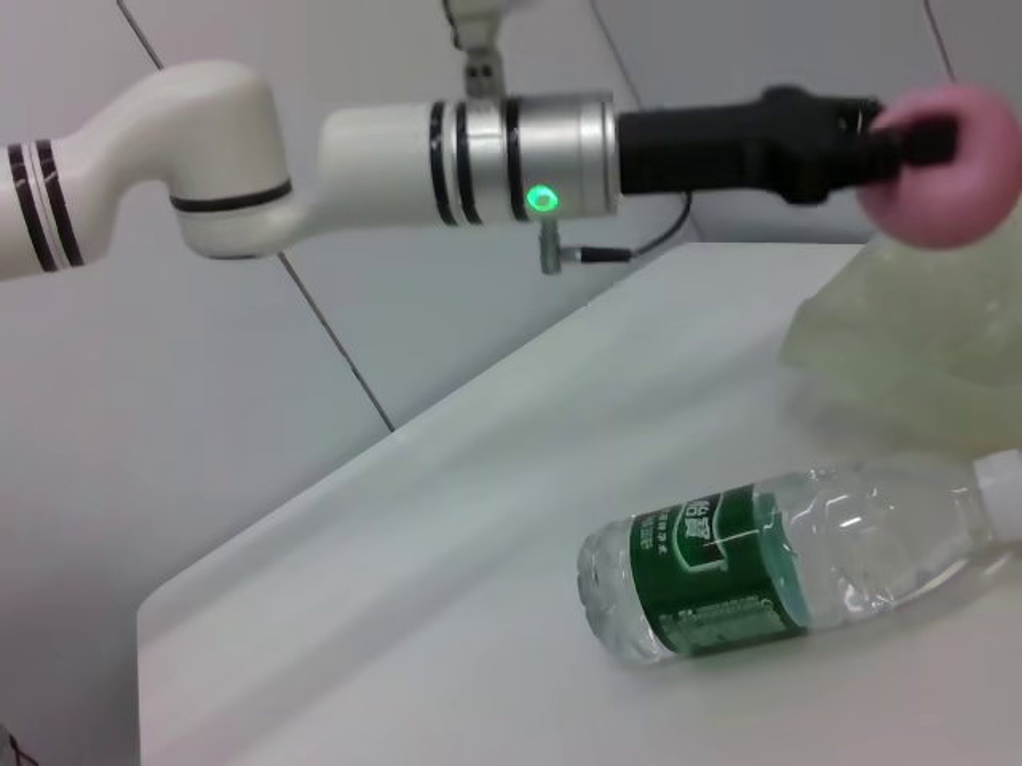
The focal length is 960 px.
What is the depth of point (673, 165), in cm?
43.0
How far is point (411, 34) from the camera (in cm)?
84.3
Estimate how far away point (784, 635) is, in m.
0.388
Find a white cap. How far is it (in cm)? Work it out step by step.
Location: (998, 471)
Opposite edges: (998, 454), (998, 538)
Size in the image = 538 - 454 = 84 px
Actual size ≈ 3.1 cm
Depth = focal length × actual size / size in the image = 960 × 3.1 / 84 = 35.4 cm
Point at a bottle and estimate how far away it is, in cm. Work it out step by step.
Location: (792, 554)
Opposite edges: (789, 475), (823, 628)
Size in the image = √((823 - 789)² + (628 - 475)²) = 157 px
Actual size ≈ 6.0 cm
Depth = focal length × actual size / size in the image = 960 × 6.0 / 157 = 36.7 cm
